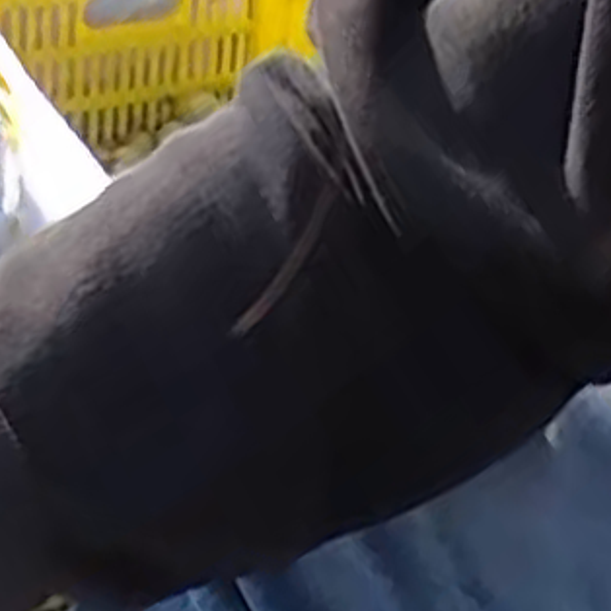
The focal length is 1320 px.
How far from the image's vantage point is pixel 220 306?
312mm

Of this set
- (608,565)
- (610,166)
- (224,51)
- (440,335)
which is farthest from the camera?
(224,51)

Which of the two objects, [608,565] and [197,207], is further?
[608,565]

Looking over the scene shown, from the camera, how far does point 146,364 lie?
1.003 ft

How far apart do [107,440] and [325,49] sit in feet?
0.35

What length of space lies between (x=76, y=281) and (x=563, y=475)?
0.540 ft

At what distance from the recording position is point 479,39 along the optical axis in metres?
0.30

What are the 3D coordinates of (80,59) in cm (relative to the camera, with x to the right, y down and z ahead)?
(-20.2, -22.2, 116.3)

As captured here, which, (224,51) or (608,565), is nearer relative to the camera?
(608,565)

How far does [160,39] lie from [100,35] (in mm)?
70

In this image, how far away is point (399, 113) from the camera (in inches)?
12.03

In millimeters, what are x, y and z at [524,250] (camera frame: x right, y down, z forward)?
(49, -13, 300)

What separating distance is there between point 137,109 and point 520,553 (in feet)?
2.98

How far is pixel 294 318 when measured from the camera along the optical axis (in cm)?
32.2

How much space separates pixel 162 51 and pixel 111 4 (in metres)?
0.07

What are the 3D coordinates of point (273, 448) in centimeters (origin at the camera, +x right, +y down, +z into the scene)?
(-0.8, 3.5, 32.7)

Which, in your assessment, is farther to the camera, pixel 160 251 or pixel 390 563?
pixel 390 563

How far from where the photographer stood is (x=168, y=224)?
31.2 centimetres

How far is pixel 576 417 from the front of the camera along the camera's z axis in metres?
0.40

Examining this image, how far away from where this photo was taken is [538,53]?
29.2 cm

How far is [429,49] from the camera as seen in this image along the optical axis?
12.20 inches

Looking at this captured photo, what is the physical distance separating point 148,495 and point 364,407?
0.197 ft

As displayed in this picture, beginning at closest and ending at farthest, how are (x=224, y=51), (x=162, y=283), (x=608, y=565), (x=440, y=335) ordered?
(x=162, y=283), (x=440, y=335), (x=608, y=565), (x=224, y=51)
